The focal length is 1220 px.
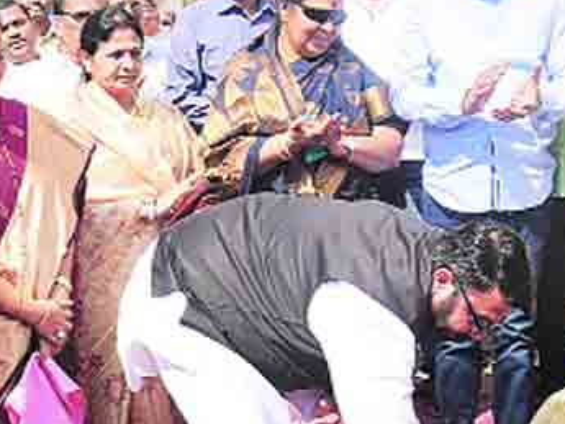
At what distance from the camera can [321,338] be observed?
116 inches

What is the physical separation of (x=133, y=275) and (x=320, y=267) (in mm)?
717

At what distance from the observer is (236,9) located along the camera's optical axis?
5.12 m

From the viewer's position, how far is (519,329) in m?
4.14

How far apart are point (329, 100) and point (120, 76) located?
2.38 feet

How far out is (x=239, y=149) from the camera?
4.07 metres

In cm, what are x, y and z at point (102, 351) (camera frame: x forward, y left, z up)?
(377, 56, -44)

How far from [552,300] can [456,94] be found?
0.89 metres

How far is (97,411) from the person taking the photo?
378 cm

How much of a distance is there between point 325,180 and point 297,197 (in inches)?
30.4

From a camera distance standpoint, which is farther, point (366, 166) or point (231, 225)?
point (366, 166)

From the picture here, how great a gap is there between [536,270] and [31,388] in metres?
1.91

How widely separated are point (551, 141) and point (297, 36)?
92 centimetres

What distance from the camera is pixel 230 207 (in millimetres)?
3400

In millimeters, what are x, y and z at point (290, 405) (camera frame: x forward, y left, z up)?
(3251, -22, -518)

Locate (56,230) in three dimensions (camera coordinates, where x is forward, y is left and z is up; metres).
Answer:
(3.46, 0.65, -0.05)

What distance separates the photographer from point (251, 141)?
4.06 m

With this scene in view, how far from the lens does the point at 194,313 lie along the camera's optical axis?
10.5ft

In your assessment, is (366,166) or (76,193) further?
(366,166)

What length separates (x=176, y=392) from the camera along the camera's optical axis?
10.6ft
